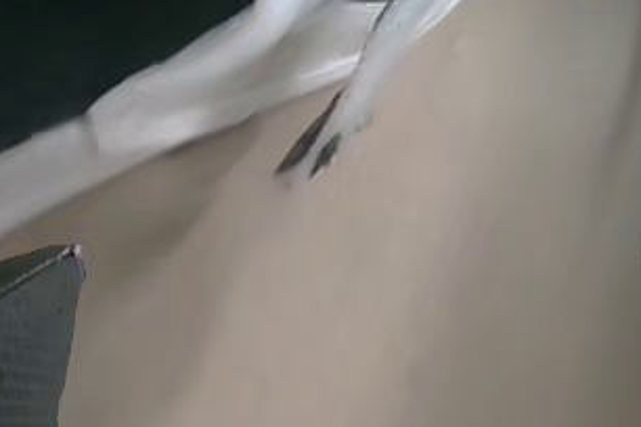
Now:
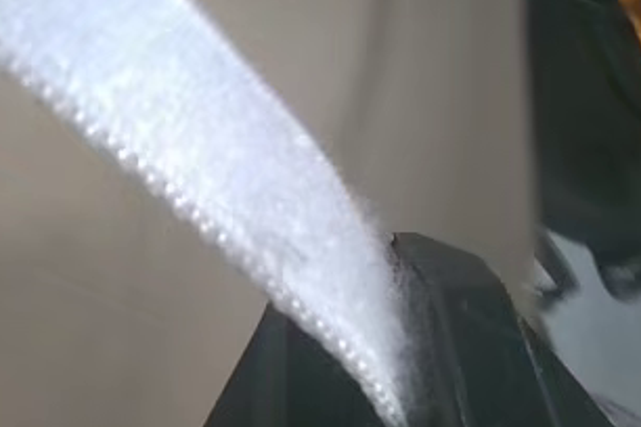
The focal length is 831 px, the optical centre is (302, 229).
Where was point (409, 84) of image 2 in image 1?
out of view
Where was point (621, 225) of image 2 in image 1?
out of view
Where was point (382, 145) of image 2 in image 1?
out of view
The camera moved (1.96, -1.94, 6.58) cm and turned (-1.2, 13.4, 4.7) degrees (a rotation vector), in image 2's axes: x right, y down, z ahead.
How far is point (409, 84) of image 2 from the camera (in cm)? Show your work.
Same point in image 1: out of view, so can't triangulate
Depth ≈ 19.8 cm
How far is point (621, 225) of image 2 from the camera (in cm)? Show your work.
Same point in image 1: out of view, so can't triangulate
Depth ≈ 92.9 cm
